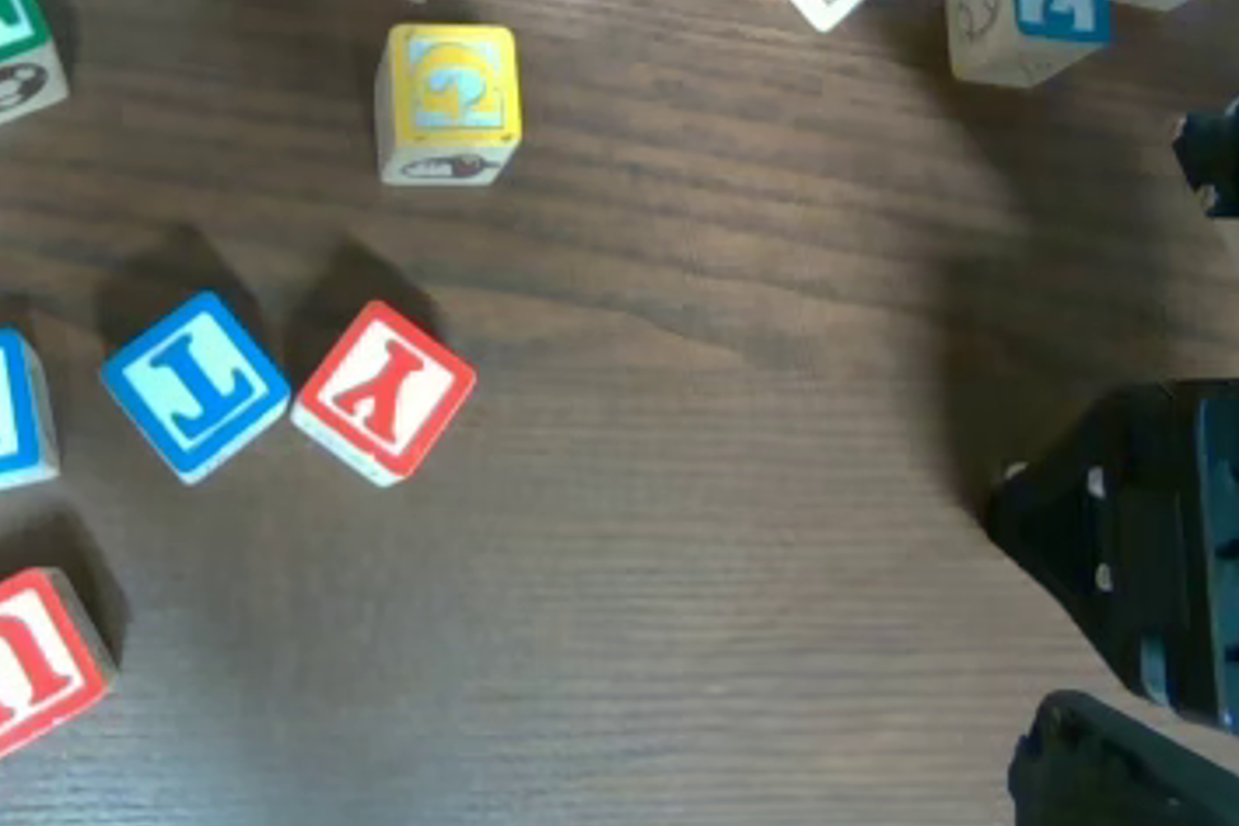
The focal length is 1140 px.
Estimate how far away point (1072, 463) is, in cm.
26.1
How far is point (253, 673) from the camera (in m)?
0.27
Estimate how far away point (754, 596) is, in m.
0.29
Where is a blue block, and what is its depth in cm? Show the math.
Location: (197, 386)
Edge pixels: (154, 329), (244, 445)
Size in the image = sqrt((244 - 154)^2 + (445 - 329)^2) = 147 px
Actual size: about 3.2 cm
Depth = focal length * actual size / size in the image = 1140 * 3.2 / 147 = 24.8 cm
